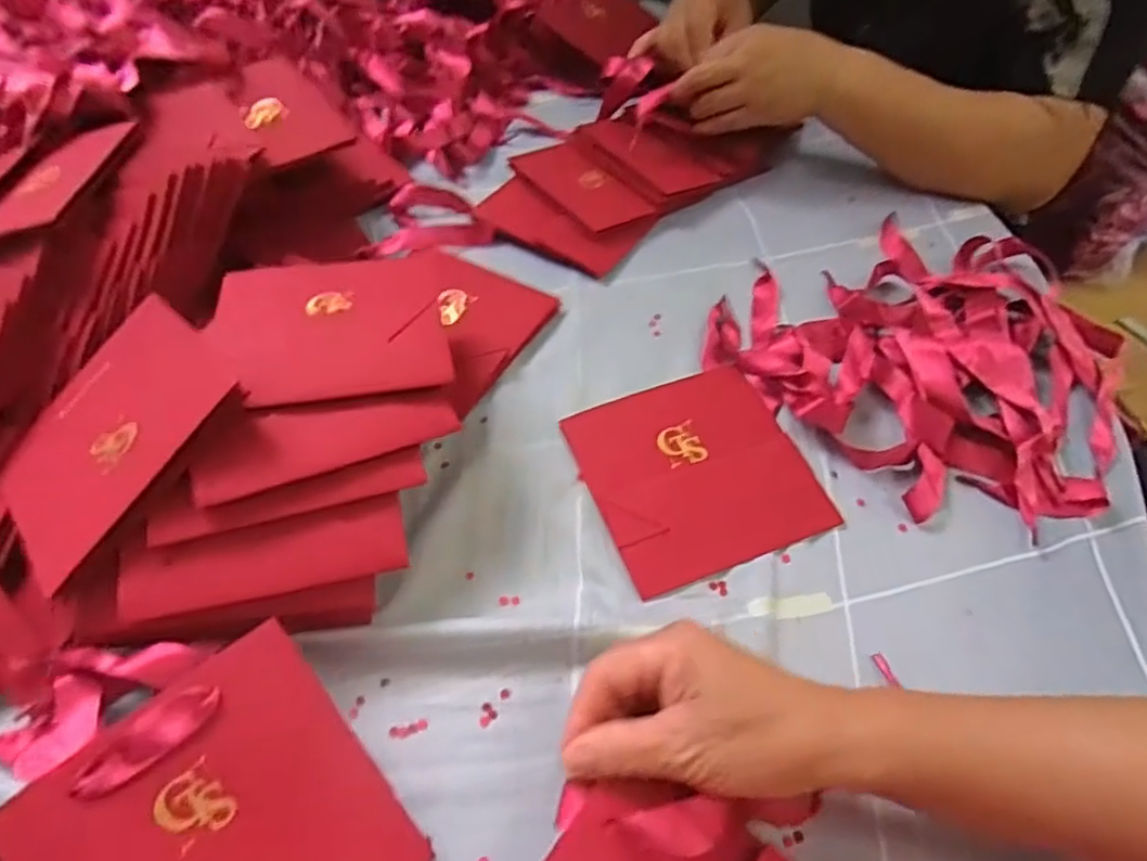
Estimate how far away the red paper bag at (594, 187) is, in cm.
62.9
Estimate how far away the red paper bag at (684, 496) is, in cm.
45.1
